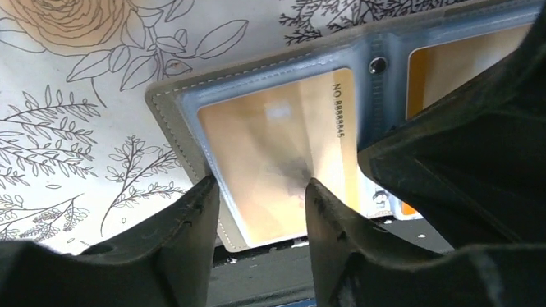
The gold credit card located at (280, 130) — how far ahead of the fingertips along the approach axis? In meters, please. Just the number. Answer: 0.007
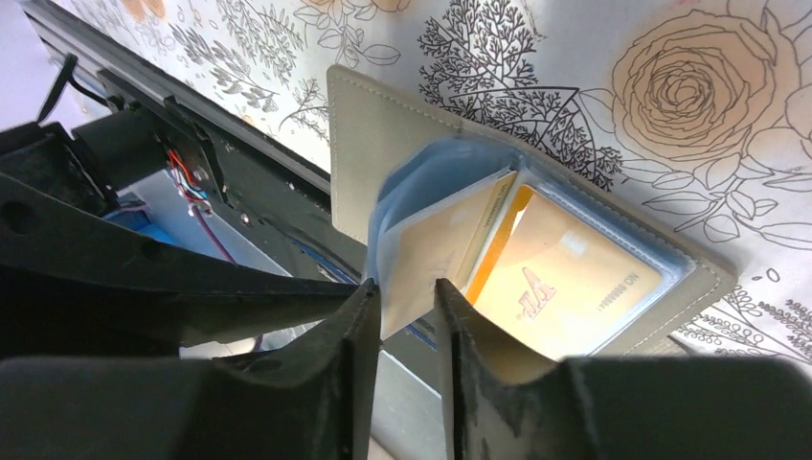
The gold credit card located at (559, 283) — how far ahead of the fingertips along the approach axis? In meters, please. Just the number. Answer: 0.007
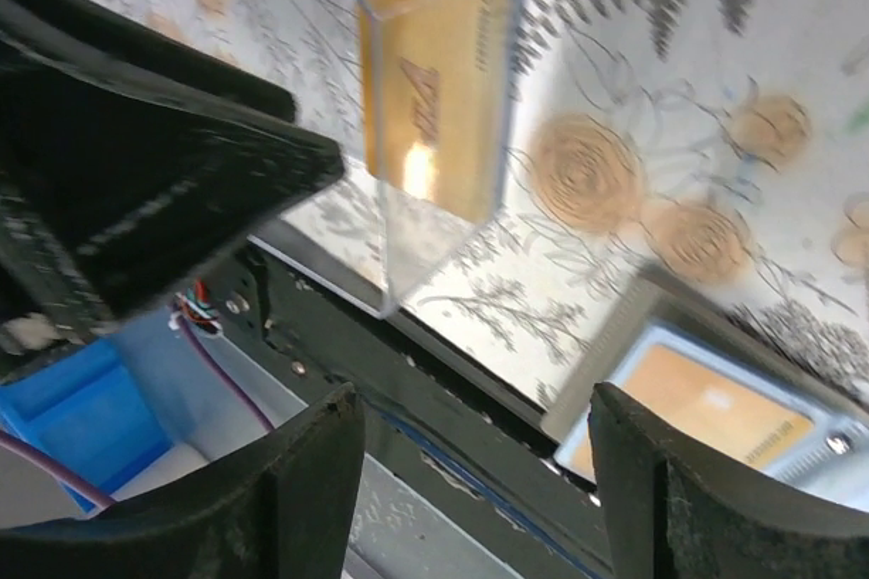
The gold credit card located at (437, 26) — how far ahead of the fingertips along the approach axis? In meters, please. Just the number. Answer: 0.103
